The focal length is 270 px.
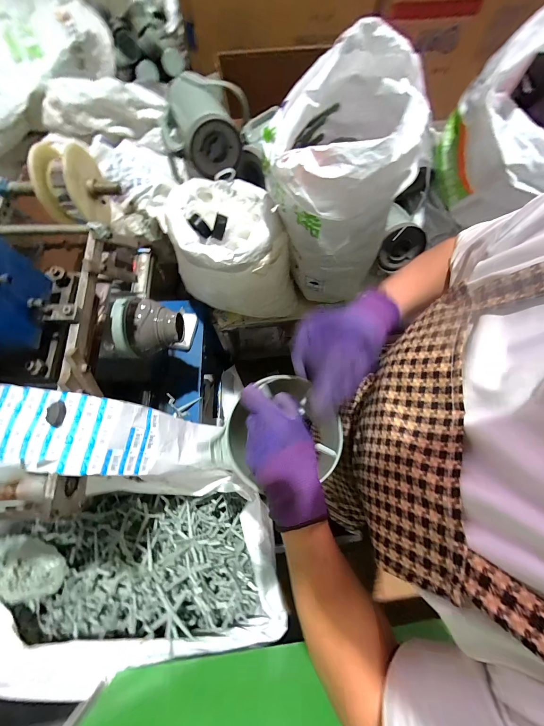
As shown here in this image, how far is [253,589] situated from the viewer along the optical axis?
0.71m

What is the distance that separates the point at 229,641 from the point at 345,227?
99.5 centimetres

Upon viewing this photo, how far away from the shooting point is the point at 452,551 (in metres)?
0.19

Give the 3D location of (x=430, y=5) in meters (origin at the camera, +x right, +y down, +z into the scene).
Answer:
(0.742, -1.673, 1.263)

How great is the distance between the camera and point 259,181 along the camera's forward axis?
94.7 cm

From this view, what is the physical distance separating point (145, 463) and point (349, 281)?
78.5 cm

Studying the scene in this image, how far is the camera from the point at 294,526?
27.0 cm

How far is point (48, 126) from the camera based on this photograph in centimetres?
91.7

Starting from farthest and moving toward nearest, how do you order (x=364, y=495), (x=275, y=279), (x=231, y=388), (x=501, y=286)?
(x=231, y=388)
(x=275, y=279)
(x=364, y=495)
(x=501, y=286)

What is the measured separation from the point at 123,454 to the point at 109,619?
1.926 feet

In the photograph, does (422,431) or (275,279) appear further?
(275,279)

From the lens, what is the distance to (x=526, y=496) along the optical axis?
17.1 centimetres

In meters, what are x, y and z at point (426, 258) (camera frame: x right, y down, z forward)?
(0.231, -0.156, 0.404)

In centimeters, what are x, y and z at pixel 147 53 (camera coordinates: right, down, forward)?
(-65.7, -162.5, 141.8)

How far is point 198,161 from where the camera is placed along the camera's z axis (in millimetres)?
827

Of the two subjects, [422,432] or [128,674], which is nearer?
[422,432]

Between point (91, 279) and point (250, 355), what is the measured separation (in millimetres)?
1103

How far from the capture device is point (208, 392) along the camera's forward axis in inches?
59.59

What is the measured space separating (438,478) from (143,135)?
125.6cm

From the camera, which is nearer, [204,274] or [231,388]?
[204,274]

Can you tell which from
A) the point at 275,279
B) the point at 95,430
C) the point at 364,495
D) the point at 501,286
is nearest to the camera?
the point at 501,286

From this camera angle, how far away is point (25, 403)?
38.7 cm

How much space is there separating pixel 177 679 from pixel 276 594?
23.8cm
